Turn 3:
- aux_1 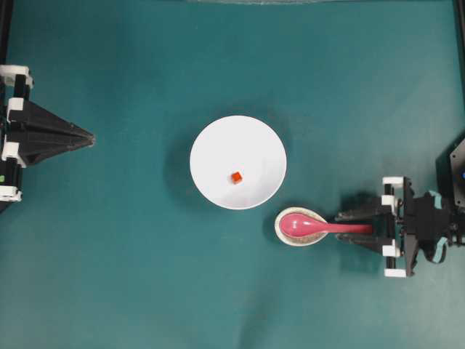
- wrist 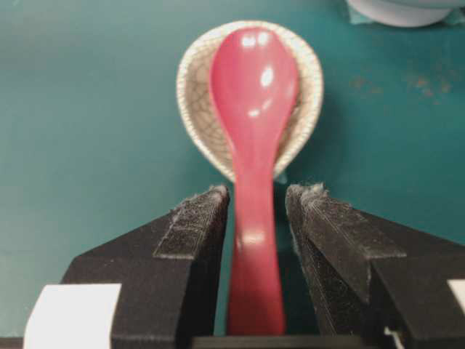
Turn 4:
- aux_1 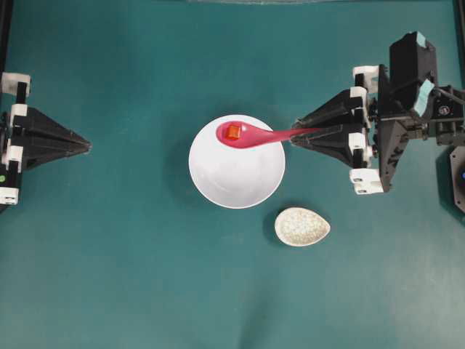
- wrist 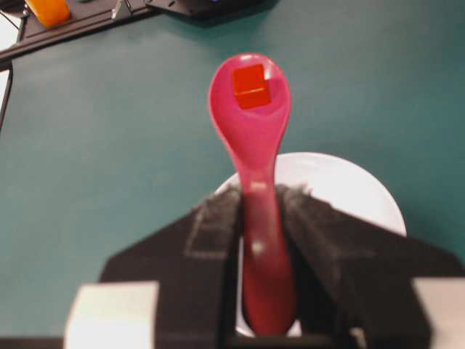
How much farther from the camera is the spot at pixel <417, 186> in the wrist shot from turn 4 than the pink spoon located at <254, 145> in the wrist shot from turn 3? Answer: 0.212 m
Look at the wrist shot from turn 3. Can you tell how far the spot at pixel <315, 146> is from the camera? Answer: 0.215 m
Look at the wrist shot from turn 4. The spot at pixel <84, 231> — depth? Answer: 0.457 m
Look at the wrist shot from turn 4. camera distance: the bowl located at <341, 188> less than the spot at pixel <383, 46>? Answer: yes
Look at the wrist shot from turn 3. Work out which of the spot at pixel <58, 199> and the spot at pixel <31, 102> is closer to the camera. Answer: the spot at pixel <58, 199>
